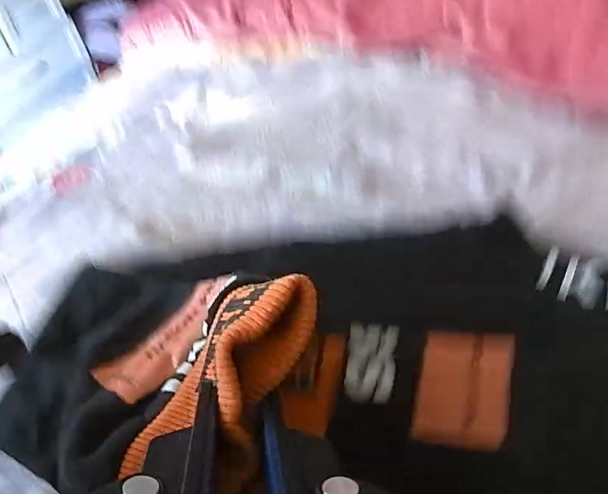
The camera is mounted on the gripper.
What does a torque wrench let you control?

It lets you control how tightly a bolt or nut is turned.

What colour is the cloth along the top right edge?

Pinkish red

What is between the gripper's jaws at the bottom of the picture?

It is a folded piece of orange ribbed fabric on a black garment.

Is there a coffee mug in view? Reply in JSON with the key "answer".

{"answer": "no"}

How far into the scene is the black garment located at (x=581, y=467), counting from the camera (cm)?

approx. 14.8 centimeters

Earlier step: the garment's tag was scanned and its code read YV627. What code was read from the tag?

YV627

